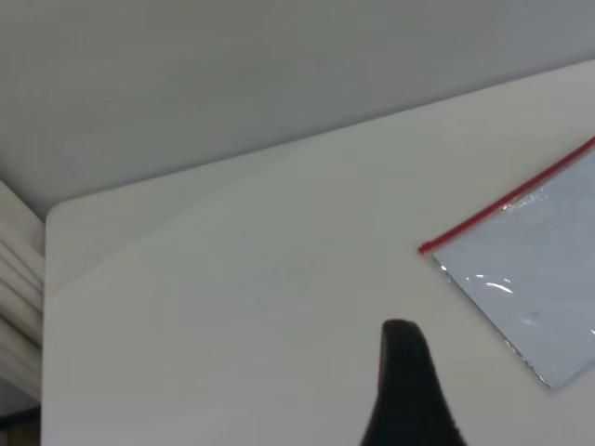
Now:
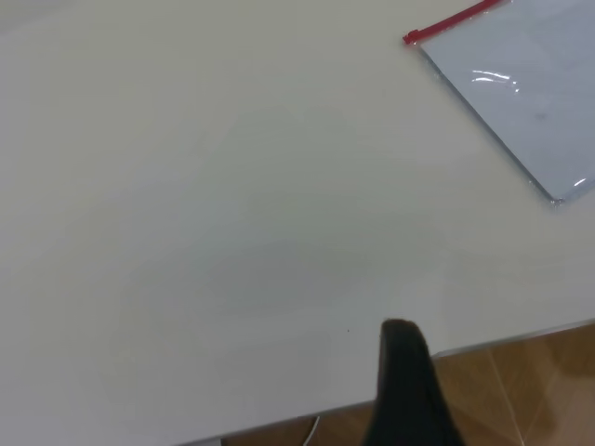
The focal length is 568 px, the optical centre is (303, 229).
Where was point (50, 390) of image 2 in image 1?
out of view
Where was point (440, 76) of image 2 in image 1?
[451, 280]
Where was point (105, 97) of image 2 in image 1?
[190, 315]
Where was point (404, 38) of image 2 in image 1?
[419, 249]
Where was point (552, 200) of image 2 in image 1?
[548, 386]
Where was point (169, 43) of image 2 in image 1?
[235, 263]
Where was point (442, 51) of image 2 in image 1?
[452, 259]
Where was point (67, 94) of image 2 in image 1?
[160, 314]
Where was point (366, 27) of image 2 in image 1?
[388, 239]
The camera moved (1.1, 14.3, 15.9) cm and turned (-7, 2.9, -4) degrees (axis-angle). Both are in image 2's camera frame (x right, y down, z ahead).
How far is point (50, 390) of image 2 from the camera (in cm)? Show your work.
Same point in image 1: out of view, so can't triangulate
Depth ≈ 44.6 cm
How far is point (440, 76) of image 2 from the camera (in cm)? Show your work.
Same point in image 1: (451, 280)
Lens distortion: small
Corrected for the turn = (451, 280) rotated by (7, -2.9, 4) degrees = (419, 219)
Disparity in y = 219 - 76 = 143 px
Pixels from centre = 219 - 229 = -10 px
Depth = (focal length · move down - pixels from centre · move ahead) / disparity = (568 · 14.3 - (-10) · 15.9) / 143 = (8122.4 - (-159)) / 143 = 8281.4 / 143 = 57.9 cm
